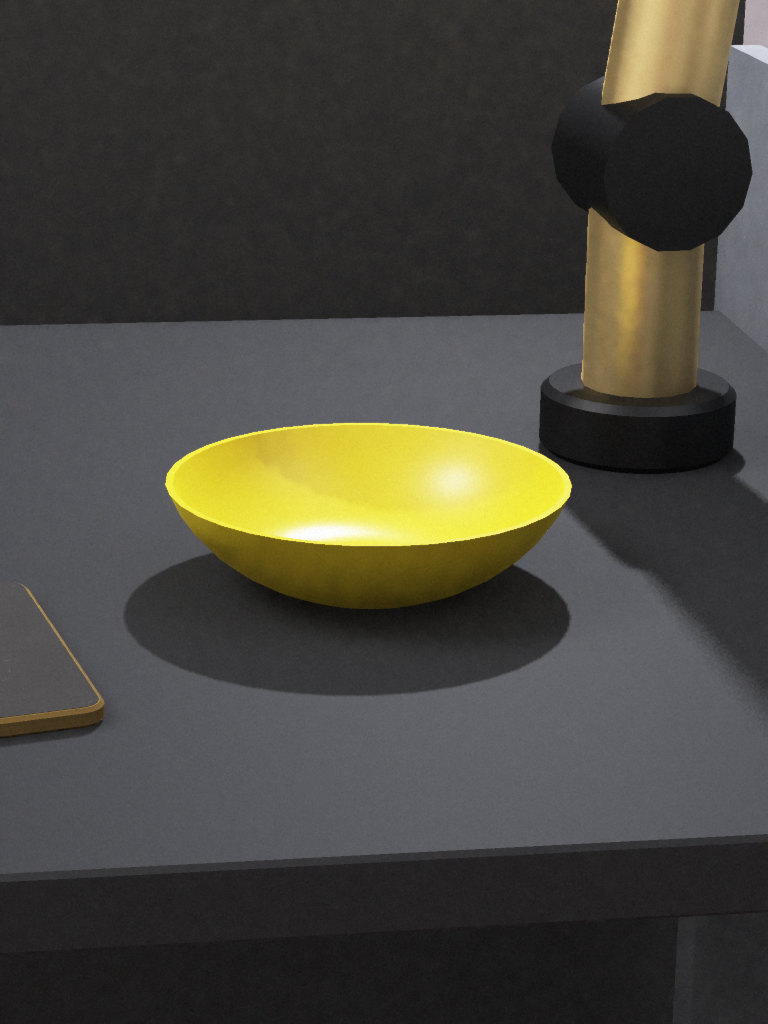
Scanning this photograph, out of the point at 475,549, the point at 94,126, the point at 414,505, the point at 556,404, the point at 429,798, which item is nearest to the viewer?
the point at 429,798

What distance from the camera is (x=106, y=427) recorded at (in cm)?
129.7

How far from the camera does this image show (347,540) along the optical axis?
43.94 inches

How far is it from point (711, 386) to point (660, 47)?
180mm

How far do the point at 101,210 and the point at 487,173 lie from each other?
0.809 feet

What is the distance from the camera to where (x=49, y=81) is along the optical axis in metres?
1.51

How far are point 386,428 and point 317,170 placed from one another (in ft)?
1.45

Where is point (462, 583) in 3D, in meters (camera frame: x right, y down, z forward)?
(0.033, 0.030, 1.021)

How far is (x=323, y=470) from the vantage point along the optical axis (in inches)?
44.94

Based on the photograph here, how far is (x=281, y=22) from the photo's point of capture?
1519 millimetres

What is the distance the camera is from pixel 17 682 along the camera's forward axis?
940 mm

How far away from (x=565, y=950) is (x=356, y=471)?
27.95 inches

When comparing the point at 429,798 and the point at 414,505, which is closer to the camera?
the point at 429,798

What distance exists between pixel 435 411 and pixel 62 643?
40.4 centimetres

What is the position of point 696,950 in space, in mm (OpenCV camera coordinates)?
(213, 299, 1672)

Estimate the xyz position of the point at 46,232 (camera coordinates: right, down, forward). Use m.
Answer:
(-0.212, -0.175, 1.539)

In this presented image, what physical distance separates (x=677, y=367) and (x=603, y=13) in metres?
0.39

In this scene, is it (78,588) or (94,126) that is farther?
(94,126)

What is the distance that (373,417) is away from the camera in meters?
1.32

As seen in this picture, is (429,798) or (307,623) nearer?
(429,798)

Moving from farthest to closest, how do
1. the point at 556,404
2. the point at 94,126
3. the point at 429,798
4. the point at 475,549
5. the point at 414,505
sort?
1. the point at 94,126
2. the point at 556,404
3. the point at 414,505
4. the point at 475,549
5. the point at 429,798

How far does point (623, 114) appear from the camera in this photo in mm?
1187

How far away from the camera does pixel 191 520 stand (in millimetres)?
1029
